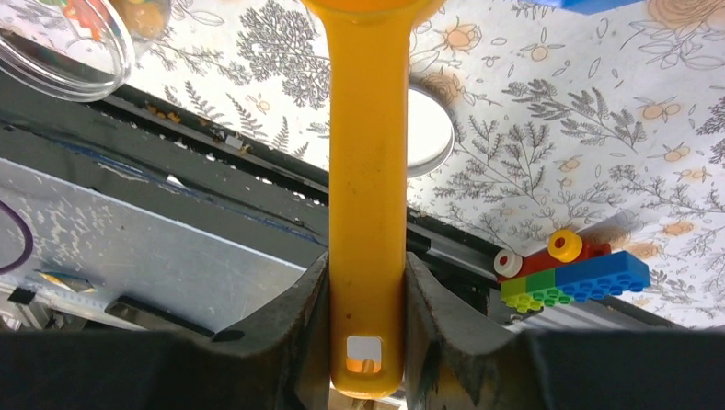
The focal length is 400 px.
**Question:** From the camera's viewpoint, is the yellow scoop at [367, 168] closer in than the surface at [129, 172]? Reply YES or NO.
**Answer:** YES.

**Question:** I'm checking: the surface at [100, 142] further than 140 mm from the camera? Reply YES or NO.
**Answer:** YES.

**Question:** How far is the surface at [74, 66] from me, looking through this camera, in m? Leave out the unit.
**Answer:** 0.293

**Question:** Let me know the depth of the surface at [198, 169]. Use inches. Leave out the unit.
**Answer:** 14.2

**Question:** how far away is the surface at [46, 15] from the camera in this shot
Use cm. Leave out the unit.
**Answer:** 26.3

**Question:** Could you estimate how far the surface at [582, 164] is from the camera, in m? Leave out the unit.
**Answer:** 0.293

